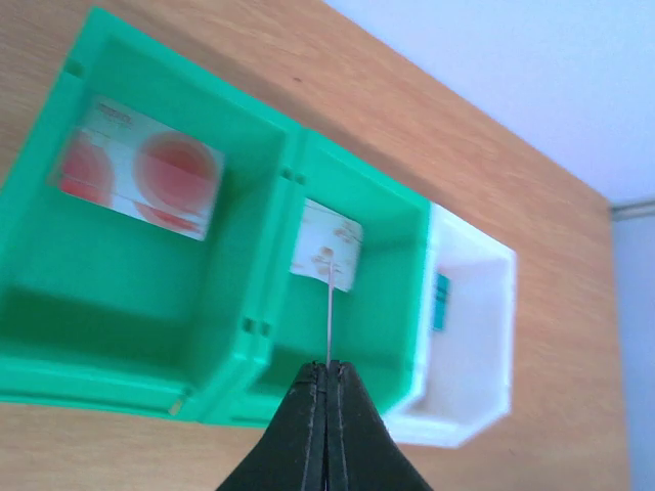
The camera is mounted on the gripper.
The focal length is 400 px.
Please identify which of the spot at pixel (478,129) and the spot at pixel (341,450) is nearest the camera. the spot at pixel (341,450)
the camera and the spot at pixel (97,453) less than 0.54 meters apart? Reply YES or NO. YES
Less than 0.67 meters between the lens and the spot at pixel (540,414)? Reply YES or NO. YES
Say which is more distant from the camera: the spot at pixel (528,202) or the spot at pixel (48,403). the spot at pixel (528,202)
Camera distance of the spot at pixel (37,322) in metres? roughly 0.215 meters
